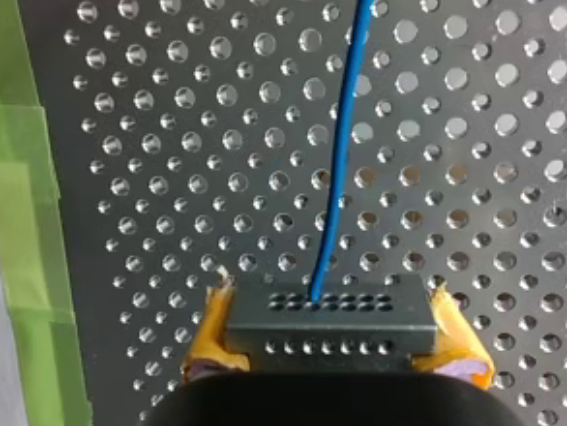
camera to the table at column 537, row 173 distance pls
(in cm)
roughly 24.0 cm
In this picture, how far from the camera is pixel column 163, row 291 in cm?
roughly 30.1 cm
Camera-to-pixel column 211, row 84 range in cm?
roughly 26.5 cm
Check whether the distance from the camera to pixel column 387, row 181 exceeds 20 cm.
yes
